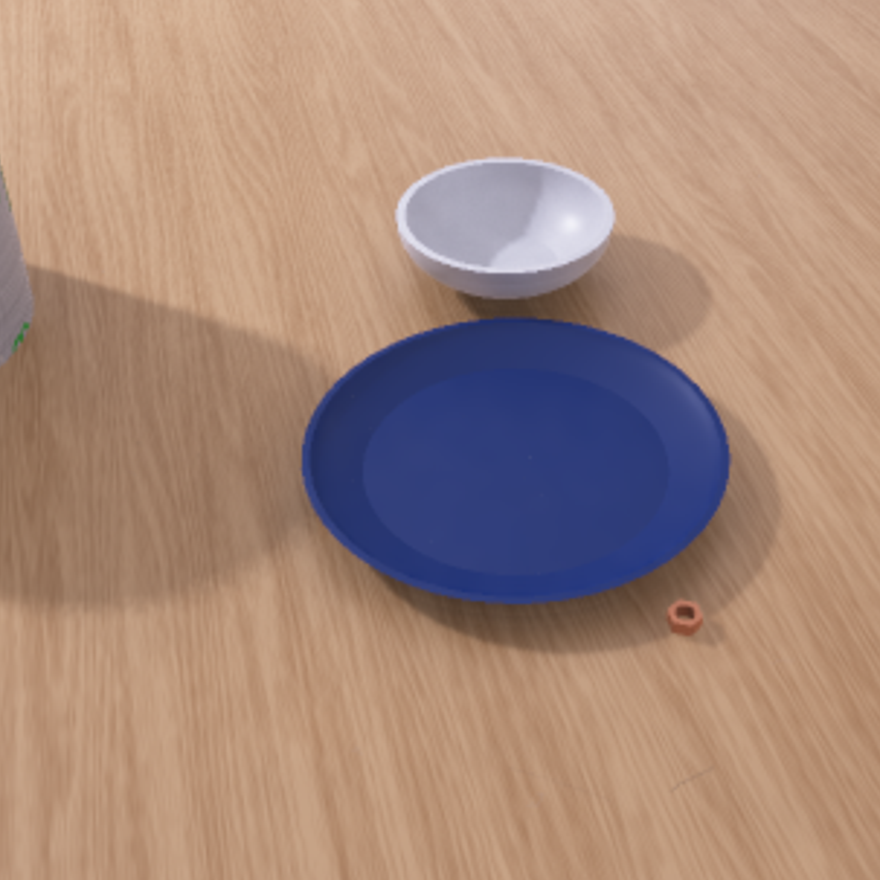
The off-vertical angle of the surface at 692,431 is 63°.
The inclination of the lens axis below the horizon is 41°.
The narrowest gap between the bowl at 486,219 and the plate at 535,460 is 11 mm.
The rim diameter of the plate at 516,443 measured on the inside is 140 mm.
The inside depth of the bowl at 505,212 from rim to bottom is 24 mm.
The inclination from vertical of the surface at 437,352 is 62°.
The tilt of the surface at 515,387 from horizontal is 0°.
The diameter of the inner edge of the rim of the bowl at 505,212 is 81 mm.
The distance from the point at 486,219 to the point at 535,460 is 151 mm.
